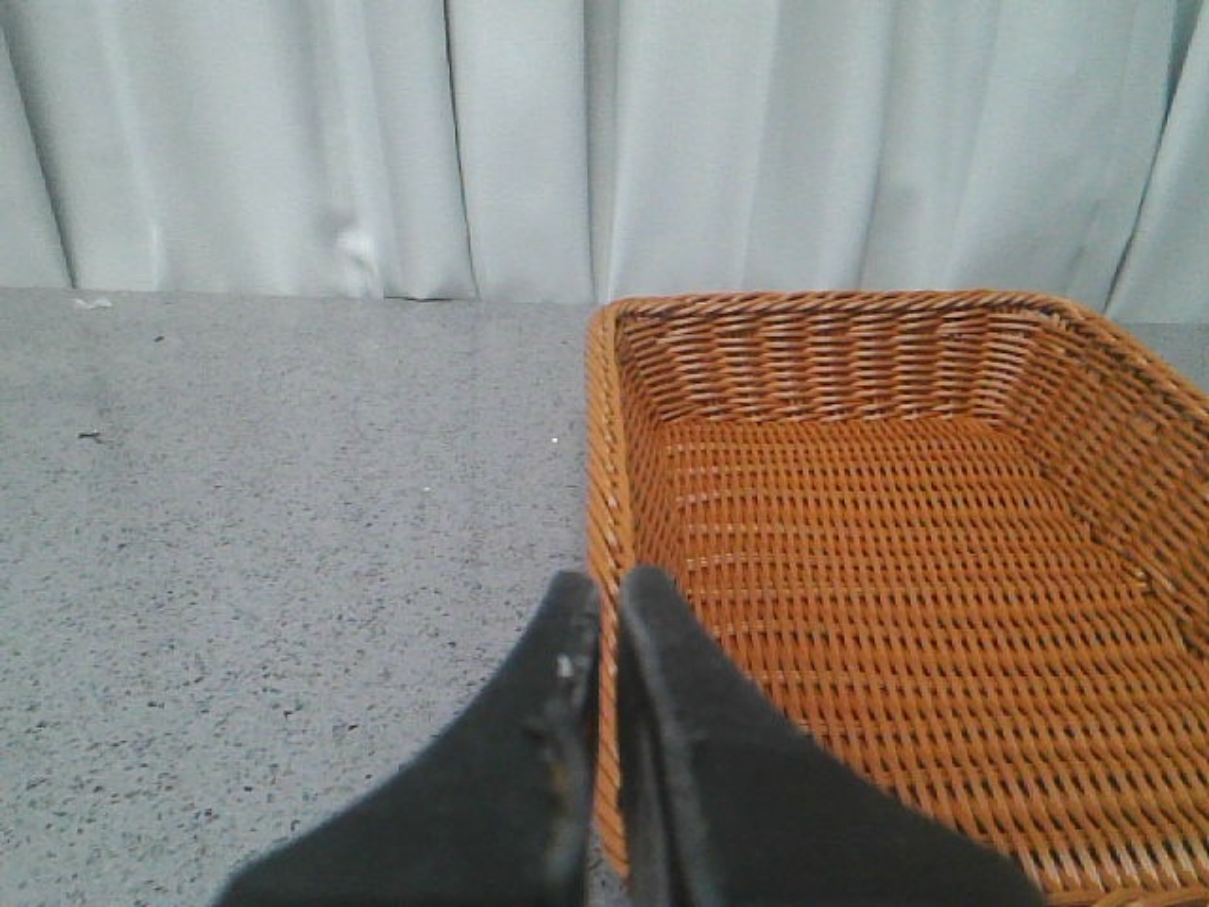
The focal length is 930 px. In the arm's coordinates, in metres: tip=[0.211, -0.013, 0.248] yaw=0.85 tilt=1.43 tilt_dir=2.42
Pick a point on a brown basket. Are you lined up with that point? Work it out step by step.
Brown basket: pixel (926, 505)
Going straight down, the gripper lands: below the image
Gap right in the image ~ 0.146 m
Gap up in the image ~ 0.243 m
Image right, in the arm's axes = (cos(yaw), sin(yaw)) = (cos(0.85), sin(0.85)) = (0.660, 0.751)
Image up, in the arm's axes = (-sin(yaw), cos(yaw)) = (-0.751, 0.660)
Move = gap right * image right + gap up * image up = 0.146 * (0.660, 0.751) + 0.243 * (-0.751, 0.660) = (-0.086, 0.270) m
Goal = tip + move = (0.211, -0.013) + (-0.086, 0.270) = (0.125, 0.257) m
Length of the move = sqrt((-0.086)**2 + 0.270**2) = 0.283 m
Lined up (within 0.02 m)? 0.283 >= 0.02, so no
